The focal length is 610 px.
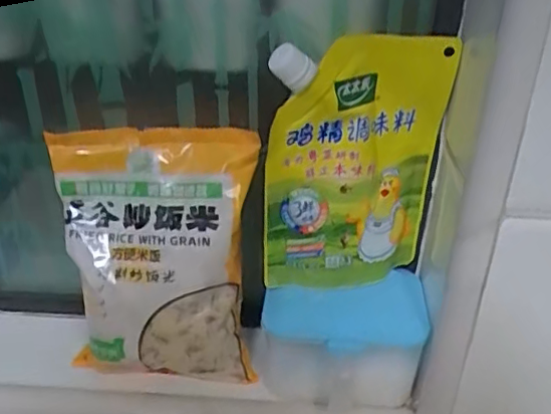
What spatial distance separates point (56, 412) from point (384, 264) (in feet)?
0.898

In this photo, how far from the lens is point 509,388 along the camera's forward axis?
413 millimetres

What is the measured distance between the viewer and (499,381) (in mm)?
409

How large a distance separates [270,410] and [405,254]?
0.156 m

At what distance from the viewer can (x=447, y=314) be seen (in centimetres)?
38.2

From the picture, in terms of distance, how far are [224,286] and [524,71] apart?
24.6 centimetres

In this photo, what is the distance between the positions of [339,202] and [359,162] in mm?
31

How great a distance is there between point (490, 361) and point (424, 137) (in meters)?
0.157

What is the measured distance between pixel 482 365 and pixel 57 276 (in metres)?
0.360

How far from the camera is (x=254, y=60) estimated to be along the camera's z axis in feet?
1.450

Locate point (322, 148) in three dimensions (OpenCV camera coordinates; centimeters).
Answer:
(3.1, -3.9, 40.2)

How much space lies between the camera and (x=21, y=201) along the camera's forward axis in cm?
47.1

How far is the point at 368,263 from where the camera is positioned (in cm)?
44.4

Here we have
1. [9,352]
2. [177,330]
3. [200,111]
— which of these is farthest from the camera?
[9,352]

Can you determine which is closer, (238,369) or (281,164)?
(281,164)

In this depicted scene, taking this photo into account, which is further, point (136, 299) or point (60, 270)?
point (60, 270)

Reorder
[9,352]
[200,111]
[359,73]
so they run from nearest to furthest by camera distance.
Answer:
1. [359,73]
2. [200,111]
3. [9,352]

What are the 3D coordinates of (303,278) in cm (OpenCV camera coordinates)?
(2.0, 5.2, 43.8)

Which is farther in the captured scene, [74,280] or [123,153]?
[74,280]

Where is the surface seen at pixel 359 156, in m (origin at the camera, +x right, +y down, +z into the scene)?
(0.056, -0.033, 0.402)

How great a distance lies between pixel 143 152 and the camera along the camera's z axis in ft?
1.446

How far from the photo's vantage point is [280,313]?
0.443 metres

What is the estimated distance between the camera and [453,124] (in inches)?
16.95
